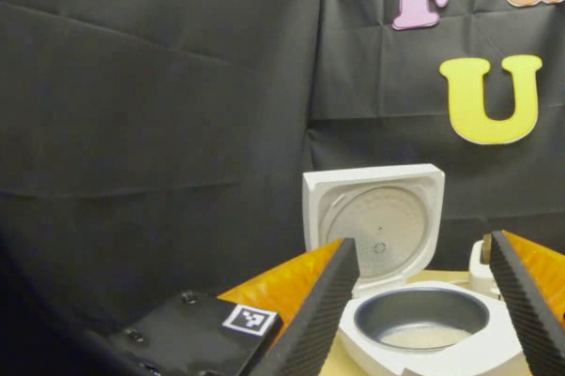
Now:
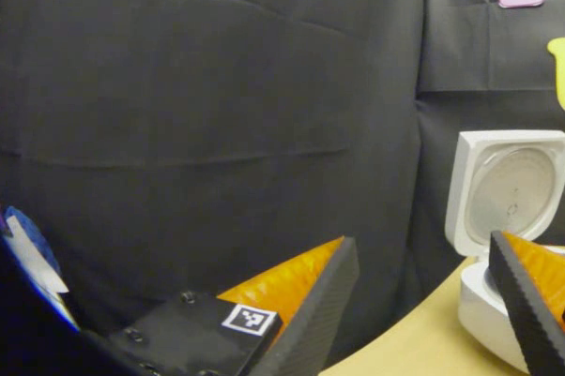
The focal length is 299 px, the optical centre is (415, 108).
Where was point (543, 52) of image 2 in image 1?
[435, 74]
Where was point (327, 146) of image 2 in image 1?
[212, 180]
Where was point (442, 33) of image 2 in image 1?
[334, 57]
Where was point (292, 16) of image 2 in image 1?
[173, 47]
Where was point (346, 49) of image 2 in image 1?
[229, 78]
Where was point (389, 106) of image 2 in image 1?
[277, 135]
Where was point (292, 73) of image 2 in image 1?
[172, 106]
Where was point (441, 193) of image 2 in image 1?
hidden
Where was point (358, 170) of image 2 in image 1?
[248, 202]
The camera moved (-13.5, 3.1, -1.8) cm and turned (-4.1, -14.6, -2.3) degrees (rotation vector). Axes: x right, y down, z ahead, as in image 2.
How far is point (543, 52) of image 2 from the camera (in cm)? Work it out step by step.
Same point in image 1: (435, 74)
Lens distortion: too large to triangulate
Depth by eye ≈ 104.6 cm
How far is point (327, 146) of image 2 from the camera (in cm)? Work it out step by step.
Same point in image 1: (212, 180)
Lens distortion: too large to triangulate
Depth by eye ≈ 86.3 cm
